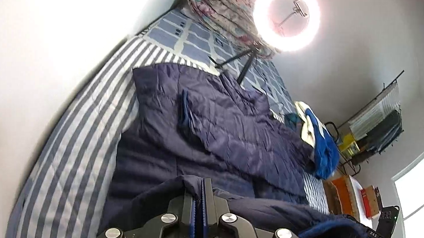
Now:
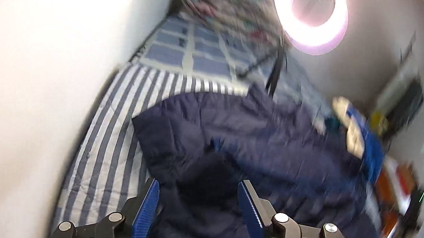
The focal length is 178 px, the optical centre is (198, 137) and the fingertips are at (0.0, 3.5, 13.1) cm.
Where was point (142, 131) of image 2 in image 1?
[139, 75]
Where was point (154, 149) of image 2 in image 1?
[145, 85]
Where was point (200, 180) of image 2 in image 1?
[170, 109]
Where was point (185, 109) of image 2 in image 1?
[169, 71]
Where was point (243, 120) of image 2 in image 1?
[210, 90]
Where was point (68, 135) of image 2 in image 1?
[89, 66]
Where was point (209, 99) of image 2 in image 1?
[188, 71]
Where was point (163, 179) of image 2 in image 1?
[146, 101]
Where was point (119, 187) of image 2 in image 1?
[116, 103]
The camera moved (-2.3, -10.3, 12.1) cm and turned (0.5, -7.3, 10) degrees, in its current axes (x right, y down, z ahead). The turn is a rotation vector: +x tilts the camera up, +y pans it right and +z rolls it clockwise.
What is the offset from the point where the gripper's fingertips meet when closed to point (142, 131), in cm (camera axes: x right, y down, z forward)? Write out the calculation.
Same point in image 1: (139, 75)
Lens distortion: too large to triangulate
Depth: about 25.4 cm
Right of the camera: about -8.3 cm
Down from the camera: about -0.8 cm
Offset = (right, down, depth) - fingertips = (-8.3, -0.8, 25.4) - (0.0, 3.5, 13.1) = (-8.3, -4.3, 12.3) cm
Would the fingertips close on that exact spot? no
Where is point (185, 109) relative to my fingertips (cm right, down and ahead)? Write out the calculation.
Same point in image 1: (169, 71)
Lens distortion: too large to triangulate
Depth: about 31.1 cm
Right of the camera = (x - centre x) * depth / focal length = (185 - 198) * 31.1 / 178 = -2.3 cm
Down from the camera = (y - centre y) * depth / focal length = (109 - 137) * 31.1 / 178 = -4.9 cm
Offset = (right, down, depth) - fingertips = (-2.3, -4.9, 31.1) - (0.0, 3.5, 13.1) = (-2.3, -8.4, 18.0) cm
Would the fingertips close on that exact spot? no
